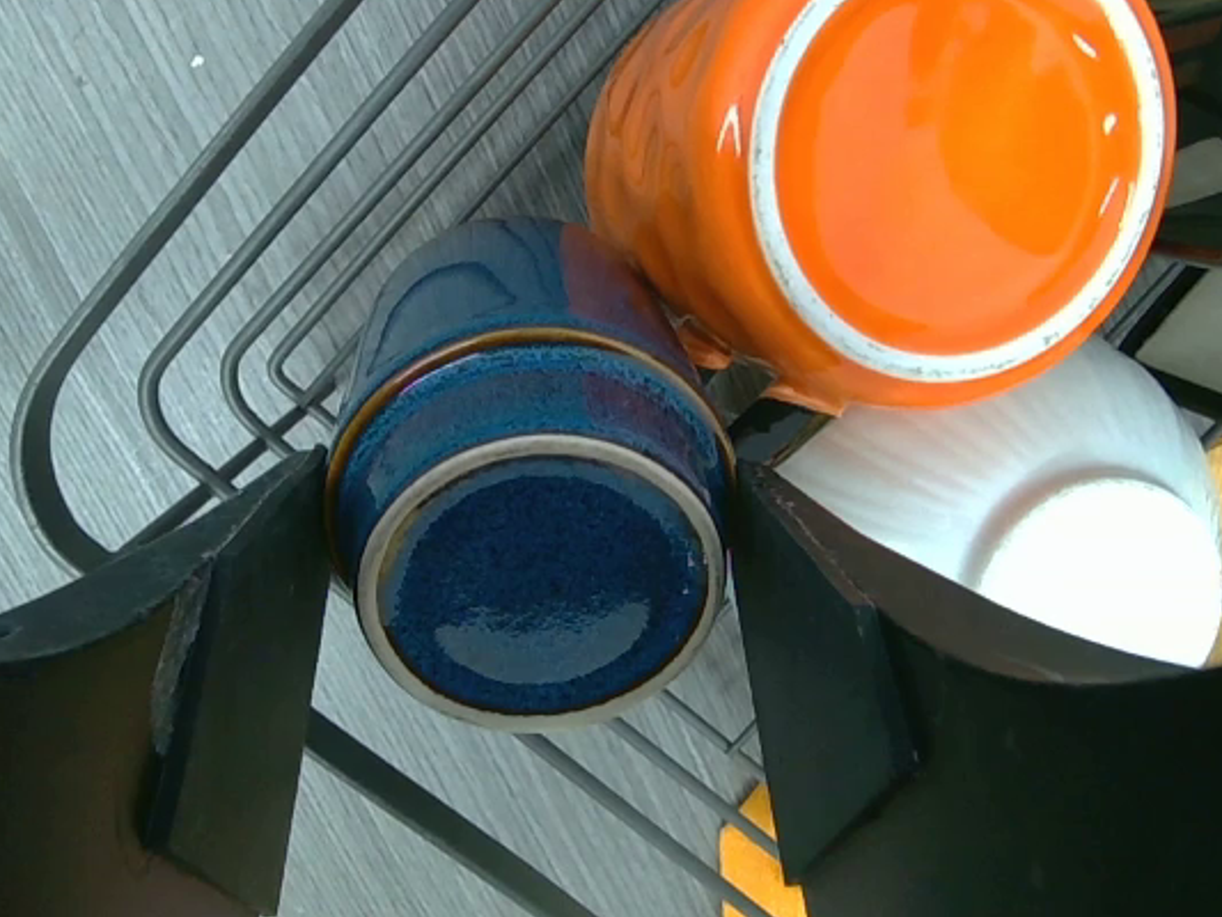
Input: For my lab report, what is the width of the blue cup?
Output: Approximately 5.9 centimetres.
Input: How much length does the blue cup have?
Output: Approximately 8.7 centimetres.
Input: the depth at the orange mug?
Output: Approximately 13.5 centimetres.
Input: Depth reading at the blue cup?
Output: Approximately 12.1 centimetres.
